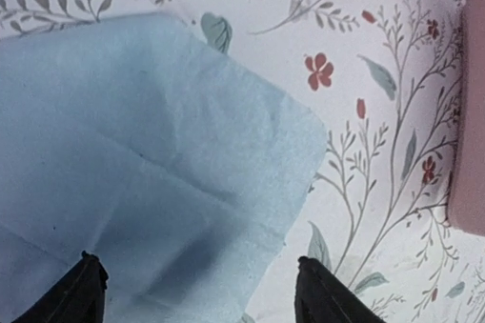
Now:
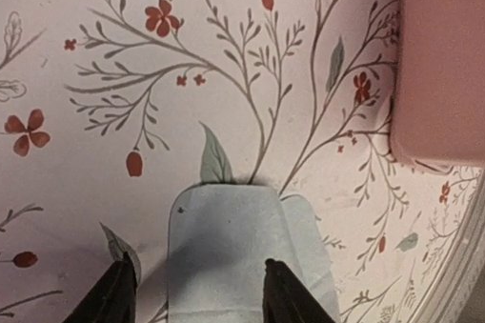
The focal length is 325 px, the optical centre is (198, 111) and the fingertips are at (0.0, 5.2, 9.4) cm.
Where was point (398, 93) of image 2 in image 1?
[456, 168]
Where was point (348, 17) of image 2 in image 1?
[421, 109]
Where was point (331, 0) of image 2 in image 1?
[408, 97]
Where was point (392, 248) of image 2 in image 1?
[442, 296]
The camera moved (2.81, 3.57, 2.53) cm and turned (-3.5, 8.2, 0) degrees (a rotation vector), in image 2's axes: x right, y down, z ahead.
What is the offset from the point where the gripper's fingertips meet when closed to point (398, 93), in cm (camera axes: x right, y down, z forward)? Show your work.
Match in image 1: (456, 168)
Lens distortion: too large to triangulate
Estimated depth ≈ 13.9 cm
Right of the camera ≈ 9.9 cm
Down from the camera ≈ -0.9 cm
From the fingertips = (right, down, depth) - fingertips = (9.9, -0.9, 13.9) - (0.0, 5.2, 9.4) = (9.9, -6.1, 4.5) cm
Is that point where the fingertips would close? no
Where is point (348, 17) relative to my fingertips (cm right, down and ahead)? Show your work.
Match in image 1: (421, 109)
Lens distortion: too large to triangulate
Estimated depth ≈ 14.5 cm
Right of the camera ≈ 7.4 cm
Down from the camera ≈ -4.7 cm
From the fingertips = (right, down, depth) - fingertips = (7.4, -4.7, 14.5) - (0.0, 5.2, 9.4) = (7.4, -9.9, 5.1) cm
Is that point where the fingertips would close? no
